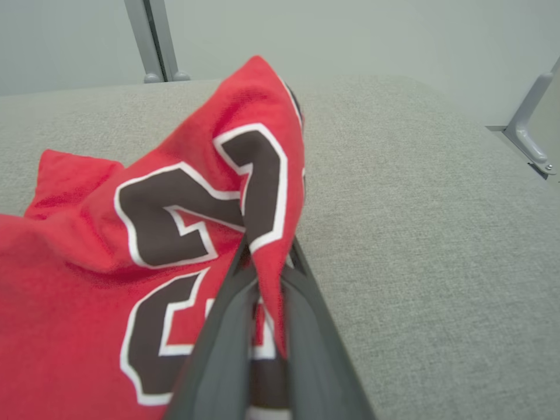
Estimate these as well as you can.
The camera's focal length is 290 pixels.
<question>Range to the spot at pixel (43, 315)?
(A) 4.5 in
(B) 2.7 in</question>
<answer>A</answer>
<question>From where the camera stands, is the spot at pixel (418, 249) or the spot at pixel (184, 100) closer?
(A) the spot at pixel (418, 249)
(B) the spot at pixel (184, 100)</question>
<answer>A</answer>
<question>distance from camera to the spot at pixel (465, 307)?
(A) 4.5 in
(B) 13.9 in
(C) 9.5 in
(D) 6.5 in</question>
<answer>D</answer>
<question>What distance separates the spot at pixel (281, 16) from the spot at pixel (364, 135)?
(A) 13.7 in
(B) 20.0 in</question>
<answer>B</answer>
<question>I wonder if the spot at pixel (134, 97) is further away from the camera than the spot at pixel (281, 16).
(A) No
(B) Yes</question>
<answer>A</answer>
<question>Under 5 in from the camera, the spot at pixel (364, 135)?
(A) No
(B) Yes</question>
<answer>A</answer>
